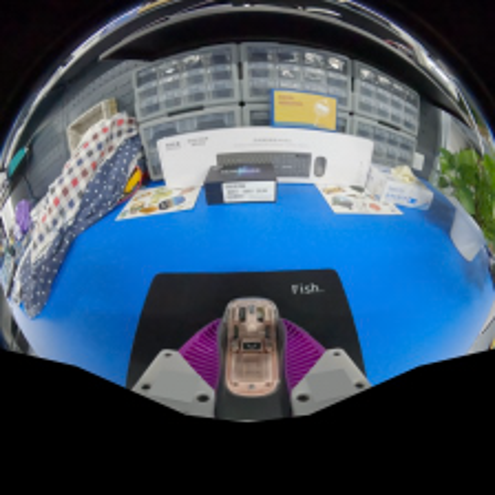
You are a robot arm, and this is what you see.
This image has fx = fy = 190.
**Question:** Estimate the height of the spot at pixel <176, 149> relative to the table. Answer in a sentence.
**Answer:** Its height is 11.1 cm.

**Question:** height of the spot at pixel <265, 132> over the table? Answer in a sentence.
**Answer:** Its height is 13.3 cm.

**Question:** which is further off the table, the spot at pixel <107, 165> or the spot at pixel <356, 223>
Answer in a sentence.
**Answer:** The spot at pixel <107, 165> is higher.

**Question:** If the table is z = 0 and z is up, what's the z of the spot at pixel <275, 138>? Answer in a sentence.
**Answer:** It's 11.8 cm up.

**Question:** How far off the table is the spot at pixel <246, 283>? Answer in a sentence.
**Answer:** It's 0.0 cm up.

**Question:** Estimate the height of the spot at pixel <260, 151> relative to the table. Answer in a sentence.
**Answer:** It's 8.6 cm up.

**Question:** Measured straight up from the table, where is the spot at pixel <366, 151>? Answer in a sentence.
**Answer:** It's 10.7 cm up.

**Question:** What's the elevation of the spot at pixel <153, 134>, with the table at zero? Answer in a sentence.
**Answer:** Its height is 15.9 cm.

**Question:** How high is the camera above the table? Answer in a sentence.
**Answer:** It's 20.6 cm up.

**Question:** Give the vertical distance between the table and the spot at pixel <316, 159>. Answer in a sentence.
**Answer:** It's 6.9 cm up.

